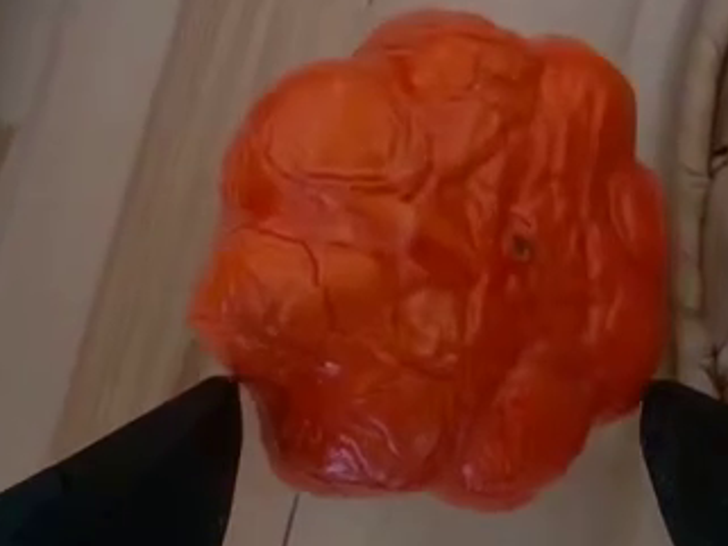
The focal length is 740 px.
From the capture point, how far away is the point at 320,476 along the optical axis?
99 mm

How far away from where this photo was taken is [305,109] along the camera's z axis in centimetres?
10.0

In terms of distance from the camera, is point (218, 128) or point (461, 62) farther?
point (218, 128)

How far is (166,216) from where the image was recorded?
141 mm

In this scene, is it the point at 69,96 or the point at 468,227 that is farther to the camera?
the point at 69,96

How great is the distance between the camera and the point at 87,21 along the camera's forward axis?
14.2 cm

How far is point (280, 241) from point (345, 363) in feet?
0.06

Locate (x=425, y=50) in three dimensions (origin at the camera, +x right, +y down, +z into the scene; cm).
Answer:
(0.8, -3.1, 10.2)

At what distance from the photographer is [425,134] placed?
9.7 centimetres

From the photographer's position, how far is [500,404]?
0.10 m

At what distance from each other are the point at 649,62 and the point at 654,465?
3.37 inches

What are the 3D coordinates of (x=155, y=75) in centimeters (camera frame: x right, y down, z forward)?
(-4.0, -3.8, 14.2)

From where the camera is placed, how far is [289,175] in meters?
0.10

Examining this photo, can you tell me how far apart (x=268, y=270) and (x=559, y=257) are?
3.9 centimetres

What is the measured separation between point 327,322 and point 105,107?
74 millimetres

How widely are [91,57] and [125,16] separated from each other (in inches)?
0.40

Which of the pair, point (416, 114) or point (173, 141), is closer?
point (416, 114)

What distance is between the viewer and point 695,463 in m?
0.09

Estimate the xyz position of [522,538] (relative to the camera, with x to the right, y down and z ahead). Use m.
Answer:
(0.032, 0.053, 0.144)

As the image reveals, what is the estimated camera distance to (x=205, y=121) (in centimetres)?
14.3

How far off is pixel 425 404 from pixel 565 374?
0.02 metres
